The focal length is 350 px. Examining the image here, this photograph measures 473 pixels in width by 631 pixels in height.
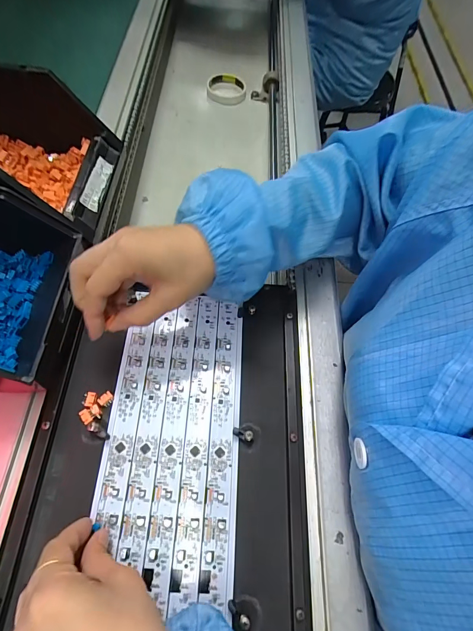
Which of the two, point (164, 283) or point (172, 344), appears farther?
point (172, 344)

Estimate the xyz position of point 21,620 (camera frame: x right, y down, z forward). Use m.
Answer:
(-0.114, 0.162, 0.188)

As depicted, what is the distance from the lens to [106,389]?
34.0 cm

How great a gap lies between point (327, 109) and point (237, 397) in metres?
0.990

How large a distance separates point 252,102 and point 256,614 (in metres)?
0.785

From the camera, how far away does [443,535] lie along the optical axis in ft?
0.612

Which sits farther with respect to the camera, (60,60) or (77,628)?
(60,60)

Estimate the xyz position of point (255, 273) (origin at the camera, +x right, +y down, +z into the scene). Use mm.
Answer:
(15, -34, 285)

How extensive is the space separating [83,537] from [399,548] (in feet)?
0.689

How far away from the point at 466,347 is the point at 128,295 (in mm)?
249

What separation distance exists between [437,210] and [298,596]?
1.016 ft

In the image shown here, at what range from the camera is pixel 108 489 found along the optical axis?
301 millimetres

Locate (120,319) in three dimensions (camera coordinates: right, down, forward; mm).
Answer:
(-94, 3, 287)

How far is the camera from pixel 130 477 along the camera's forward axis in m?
0.307

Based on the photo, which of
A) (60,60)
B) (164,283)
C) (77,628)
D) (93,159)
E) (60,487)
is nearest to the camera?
(77,628)

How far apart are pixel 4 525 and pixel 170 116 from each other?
67.1 centimetres

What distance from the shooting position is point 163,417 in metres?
0.332

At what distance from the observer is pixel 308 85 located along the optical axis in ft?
1.752

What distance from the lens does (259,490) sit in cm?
30.9

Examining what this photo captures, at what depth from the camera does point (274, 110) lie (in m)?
0.727

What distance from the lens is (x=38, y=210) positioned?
31.3 cm

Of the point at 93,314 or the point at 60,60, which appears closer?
the point at 93,314

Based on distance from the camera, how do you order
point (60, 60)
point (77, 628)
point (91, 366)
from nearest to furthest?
point (77, 628)
point (91, 366)
point (60, 60)
